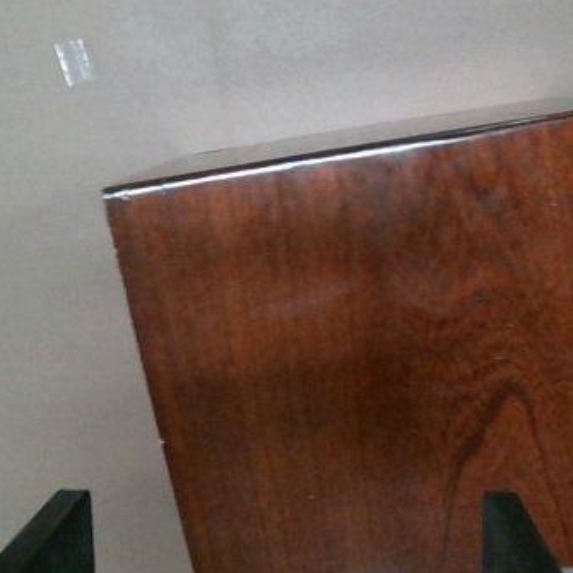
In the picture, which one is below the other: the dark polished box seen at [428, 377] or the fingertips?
the fingertips
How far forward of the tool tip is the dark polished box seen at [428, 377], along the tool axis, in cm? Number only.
13.0
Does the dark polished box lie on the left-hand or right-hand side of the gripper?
right
